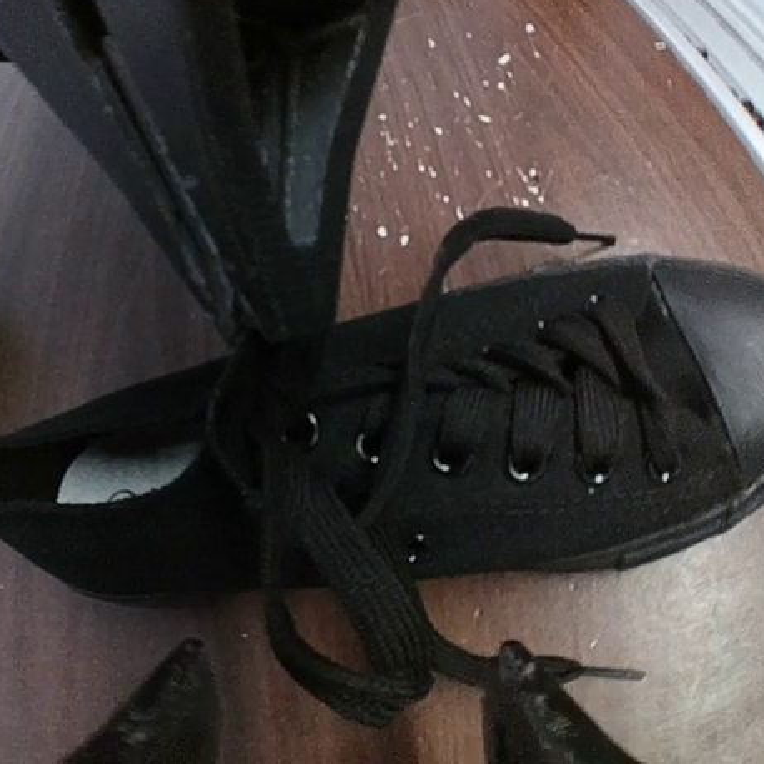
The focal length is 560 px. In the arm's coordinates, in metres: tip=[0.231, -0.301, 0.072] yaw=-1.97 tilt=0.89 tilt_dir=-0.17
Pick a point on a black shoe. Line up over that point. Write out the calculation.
Black shoe: at (600, 413)
Spot straight below the gripper: (410, 654)
Gap right in the picture ≈ 0.052 m
Gap up in the picture ≈ 0.051 m
Picture right, in the arm's axes = (cos(yaw), sin(yaw)) = (cos(-1.97), sin(-1.97)) = (-0.389, -0.921)
Picture up, in the arm's axes = (-sin(yaw), cos(yaw)) = (0.921, -0.389)
Move = gap right × picture right + gap up × picture up = 0.052 × (-0.389, -0.921) + 0.051 × (0.921, -0.389) = (0.027, -0.068) m
New position = tip + move = (0.231, -0.301) + (0.027, -0.068) = (0.258, -0.369) m
Distance to move = √(0.027² + (-0.068)²) = 0.073 m
Lined up already (within 0.02 m)? 0.073 ≥ 0.02, so no
